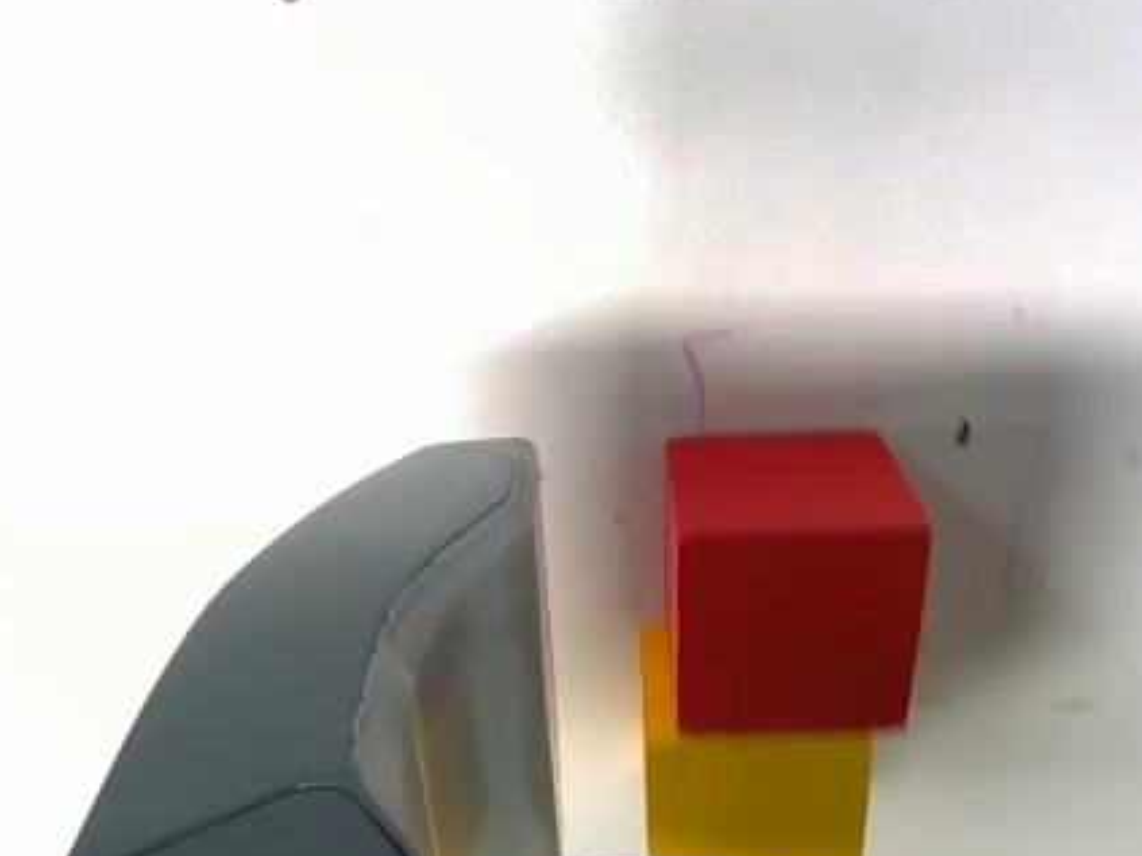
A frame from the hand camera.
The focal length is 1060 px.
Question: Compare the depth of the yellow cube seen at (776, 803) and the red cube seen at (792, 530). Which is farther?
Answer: yellow cube

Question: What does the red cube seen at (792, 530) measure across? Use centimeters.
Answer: 4.1

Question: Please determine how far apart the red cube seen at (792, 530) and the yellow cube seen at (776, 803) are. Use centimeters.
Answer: 5.9

